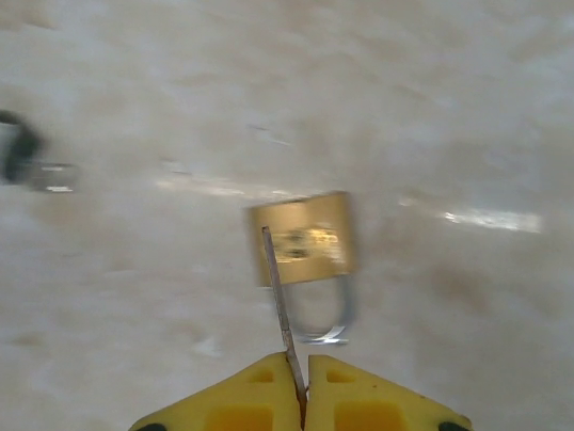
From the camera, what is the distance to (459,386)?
203 millimetres

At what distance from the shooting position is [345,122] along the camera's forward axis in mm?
207

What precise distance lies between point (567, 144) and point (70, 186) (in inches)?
10.00

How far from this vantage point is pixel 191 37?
219 mm

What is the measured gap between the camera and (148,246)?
229 mm

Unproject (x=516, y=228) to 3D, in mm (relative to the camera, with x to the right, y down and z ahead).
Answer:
(108, 6, 194)

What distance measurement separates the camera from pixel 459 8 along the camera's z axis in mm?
194

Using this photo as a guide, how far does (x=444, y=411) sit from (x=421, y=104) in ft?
0.534

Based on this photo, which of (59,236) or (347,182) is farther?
(59,236)

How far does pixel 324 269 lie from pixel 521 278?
0.306ft

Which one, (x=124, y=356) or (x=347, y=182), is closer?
(x=347, y=182)

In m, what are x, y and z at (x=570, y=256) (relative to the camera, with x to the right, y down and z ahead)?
(0.132, 0.019, 0.191)

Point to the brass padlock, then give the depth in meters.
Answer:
(304, 239), 0.197 meters

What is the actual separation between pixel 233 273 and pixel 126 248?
62 millimetres

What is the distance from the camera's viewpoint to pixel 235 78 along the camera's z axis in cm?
21.6

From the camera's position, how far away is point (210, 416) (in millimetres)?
68

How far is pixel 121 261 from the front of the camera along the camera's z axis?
0.233 metres

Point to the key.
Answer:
(282, 313)
